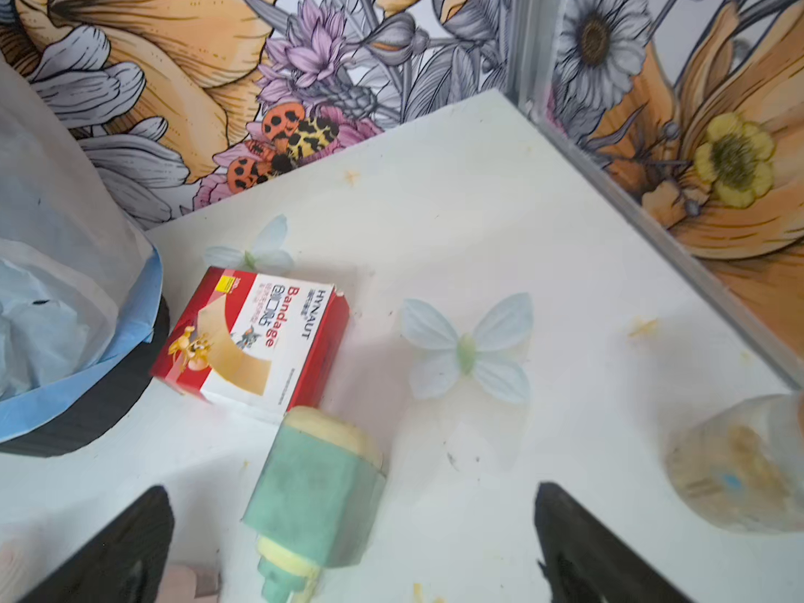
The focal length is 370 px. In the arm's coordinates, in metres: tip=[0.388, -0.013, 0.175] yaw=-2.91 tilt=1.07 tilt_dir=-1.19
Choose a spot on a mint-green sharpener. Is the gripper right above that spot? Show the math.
Mint-green sharpener: pixel (312, 504)
Going straight down, the gripper lands at: (422, 532)
Offset right in the image ~ -0.045 m
Offset up in the image ~ 0.009 m
Image right, in the arm's axes = (cos(yaw), sin(yaw)) = (cos(-2.91), sin(-2.91)) = (-0.973, -0.230)
Image up, in the arm's axes = (-sin(yaw), cos(yaw)) = (0.230, -0.973)
Move = offset right * image right + offset up * image up = -0.045 * (-0.973, -0.230) + 0.009 * (0.230, -0.973) = (0.046, 0.002) m
New position = tip + move = (0.388, -0.013) + (0.046, 0.002) = (0.434, -0.011) m
Length of the move = sqrt(0.046**2 + 0.002**2) = 0.046 m
Lined up (within 0.02 m)? 0.046 >= 0.02, so no
